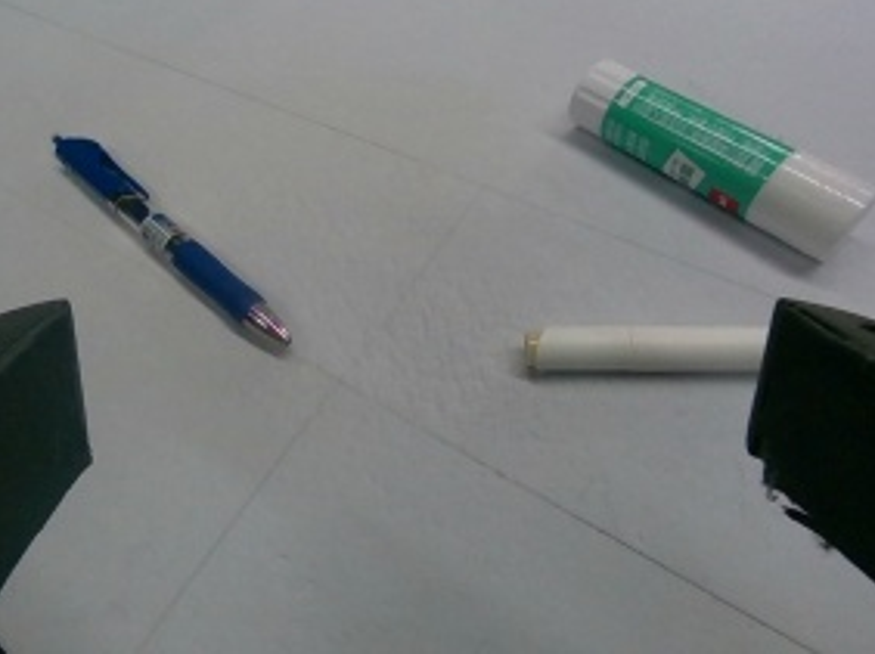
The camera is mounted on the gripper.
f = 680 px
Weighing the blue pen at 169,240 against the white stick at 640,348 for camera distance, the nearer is the white stick.
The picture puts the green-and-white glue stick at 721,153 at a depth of 21 cm.
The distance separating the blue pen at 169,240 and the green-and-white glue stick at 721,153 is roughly 19 cm.
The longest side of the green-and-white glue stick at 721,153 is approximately 10 cm.
